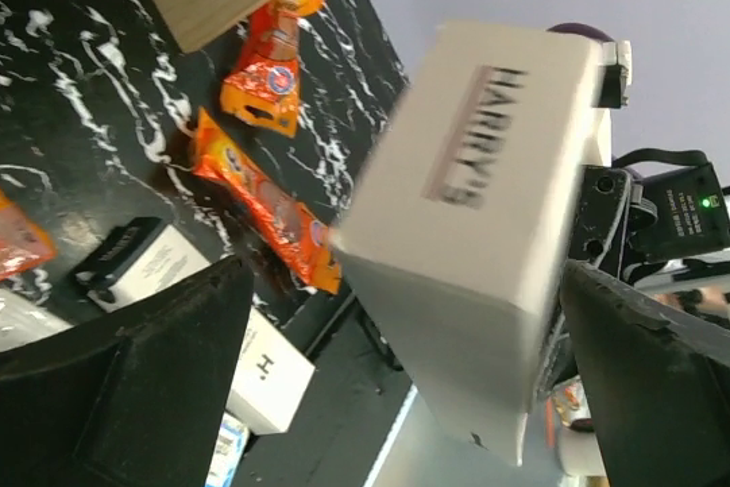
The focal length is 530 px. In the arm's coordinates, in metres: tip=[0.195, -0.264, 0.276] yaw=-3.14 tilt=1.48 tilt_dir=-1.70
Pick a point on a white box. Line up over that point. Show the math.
White box: pixel (451, 236)
Where the gripper would land: (5, 381)
Gap right in the picture ≈ -0.051 m (measured in the arm's xy plane; from this camera angle, the point appears right of the landing spot)
Gap up in the picture ≈ -0.024 m (measured in the arm's xy plane; from this camera angle, the point appears above the landing spot)
Picture right, in the arm's axes = (cos(yaw), sin(yaw)) = (cos(-3.14), sin(-3.14)) = (-1.000, -0.002)
Picture up, in the arm's axes = (-sin(yaw), cos(yaw)) = (0.002, -1.000)
Move = gap right × picture right + gap up × picture up = -0.051 × (-1.000, -0.002) + (-0.024) × (0.002, -1.000) = (0.051, 0.024) m
New position = tip + move = (0.195, -0.264) + (0.051, 0.024) = (0.246, -0.240) m
Length of the move = √(0.051² + 0.024²) = 0.056 m
Lined up to begin with (within 0.02 m)? 0.056 ≥ 0.02, so no
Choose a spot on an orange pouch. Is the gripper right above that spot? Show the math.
Orange pouch: pixel (286, 224)
Where the gripper would land: (5, 381)
Gap right in the picture ≈ 0.149 m
Gap up in the picture ≈ 0.155 m
Picture right, in the arm's axes = (cos(yaw), sin(yaw)) = (cos(-3.14), sin(-3.14)) = (-1.000, -0.002)
Picture up, in the arm's axes = (-sin(yaw), cos(yaw)) = (0.002, -1.000)
Move = gap right × picture right + gap up × picture up = 0.149 × (-1.000, -0.002) + 0.155 × (0.002, -1.000) = (-0.149, -0.155) m
New position = tip + move = (0.195, -0.264) + (-0.149, -0.155) = (0.046, -0.419) m
Length of the move = √((-0.149)² + (-0.155)²) = 0.215 m
Lined up (within 0.02 m)? 0.215 ≥ 0.02, so no
